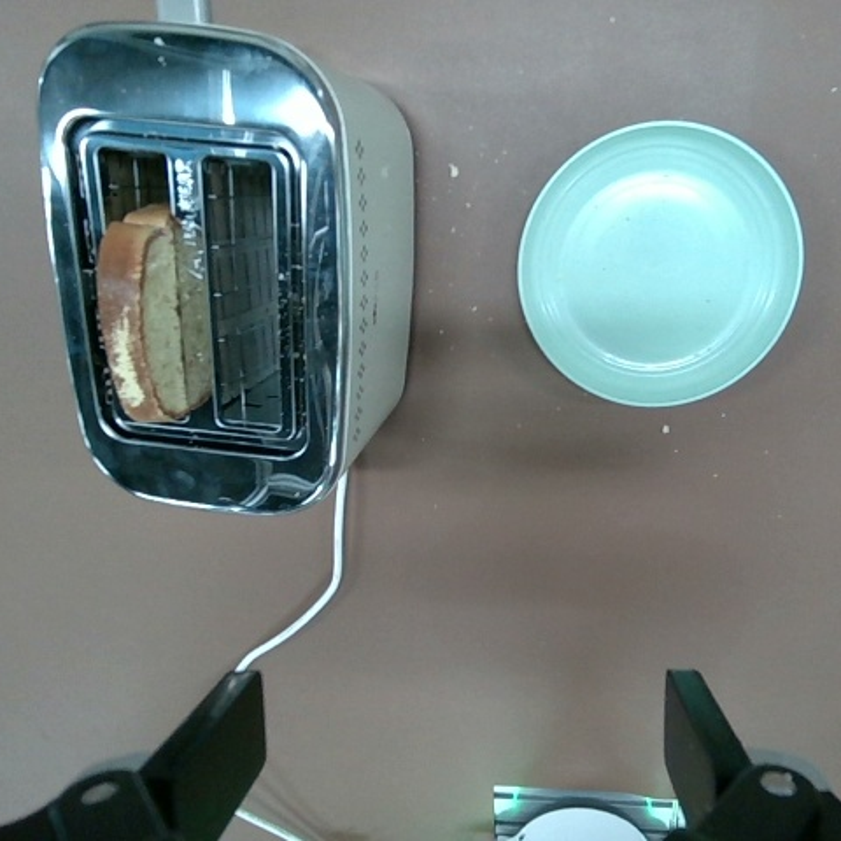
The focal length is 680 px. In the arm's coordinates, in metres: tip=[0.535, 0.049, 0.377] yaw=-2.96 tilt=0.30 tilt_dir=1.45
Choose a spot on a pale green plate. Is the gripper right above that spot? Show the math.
Pale green plate: at (661, 263)
Going straight down, the gripper lands at: (539, 335)
Offset right in the picture: about 0.088 m
Offset up in the picture: about 0.047 m
Picture right, in the arm's axes = (cos(yaw), sin(yaw)) = (cos(-2.96), sin(-2.96)) = (-0.984, -0.181)
Picture up, in the arm's axes = (-sin(yaw), cos(yaw)) = (0.181, -0.984)
Move = offset right * picture right + offset up * picture up = 0.088 * (-0.984, -0.181) + 0.047 * (0.181, -0.984) = (-0.078, -0.062) m
Target = tip + move = (0.535, 0.049) + (-0.078, -0.062) = (0.457, -0.013) m
Length of the move = sqrt((-0.078)^2 + (-0.062)^2) = 0.100 m
Lined up (within 0.02 m)? 0.100 >= 0.02, so no
